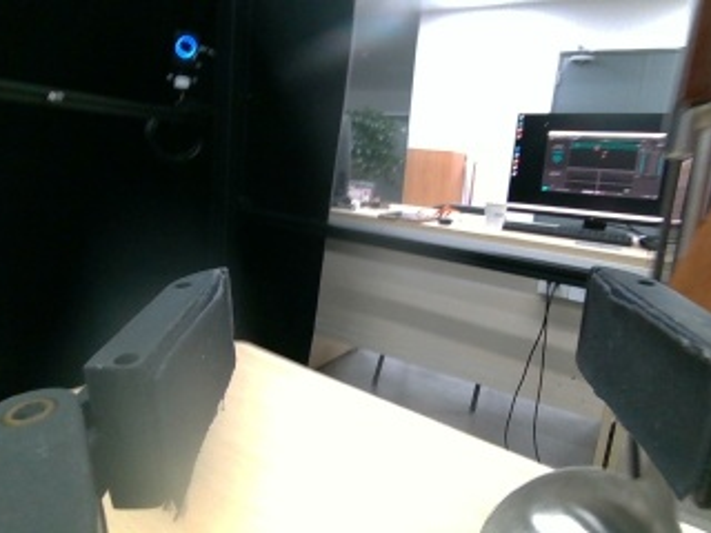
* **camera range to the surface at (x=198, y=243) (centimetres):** 162.9
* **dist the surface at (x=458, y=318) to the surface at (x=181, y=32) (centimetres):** 124.3
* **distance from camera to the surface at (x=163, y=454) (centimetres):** 6.8
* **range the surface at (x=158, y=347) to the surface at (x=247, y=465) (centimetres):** 41.5
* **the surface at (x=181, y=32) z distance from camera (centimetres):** 142.2
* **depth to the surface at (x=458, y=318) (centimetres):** 163.5
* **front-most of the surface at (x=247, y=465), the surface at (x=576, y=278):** surface at (x=247, y=465)
